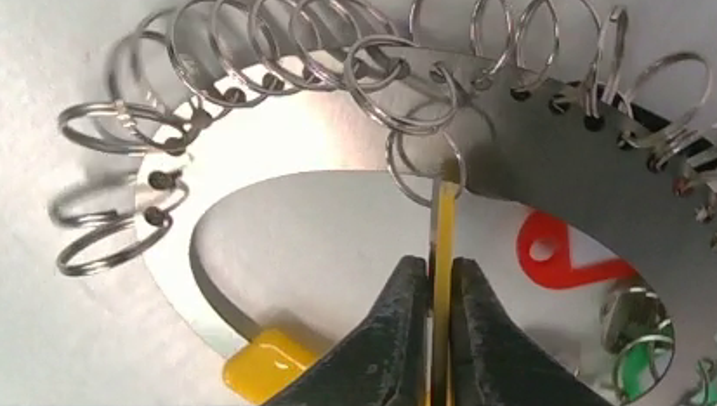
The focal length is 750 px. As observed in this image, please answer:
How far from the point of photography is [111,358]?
171 millimetres

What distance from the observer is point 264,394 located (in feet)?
0.55

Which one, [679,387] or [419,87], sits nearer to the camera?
[419,87]

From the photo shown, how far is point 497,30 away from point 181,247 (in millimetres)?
80

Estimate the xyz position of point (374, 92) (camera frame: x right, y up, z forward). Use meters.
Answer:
(0.003, 0.022, 0.146)

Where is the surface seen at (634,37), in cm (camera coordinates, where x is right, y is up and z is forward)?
(5.9, 3.5, 15.3)

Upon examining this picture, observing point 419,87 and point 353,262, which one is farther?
point 353,262

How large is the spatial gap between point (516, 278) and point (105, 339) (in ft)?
0.30

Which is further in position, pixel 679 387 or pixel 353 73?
pixel 679 387

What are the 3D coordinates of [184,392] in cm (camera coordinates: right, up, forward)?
(-3.9, -4.3, 17.6)

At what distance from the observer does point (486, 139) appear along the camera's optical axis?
0.15 meters

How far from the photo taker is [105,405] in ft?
0.58

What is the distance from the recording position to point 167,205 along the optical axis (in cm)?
15.9

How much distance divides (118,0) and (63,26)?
0.45 inches

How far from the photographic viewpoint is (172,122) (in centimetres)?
15.3

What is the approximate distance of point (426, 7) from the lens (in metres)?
0.15

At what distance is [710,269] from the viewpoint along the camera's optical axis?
0.501 ft

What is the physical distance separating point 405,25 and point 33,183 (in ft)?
0.26

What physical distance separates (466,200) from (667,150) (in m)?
0.04

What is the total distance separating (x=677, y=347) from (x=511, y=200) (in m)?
0.05

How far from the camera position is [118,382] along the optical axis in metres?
0.17
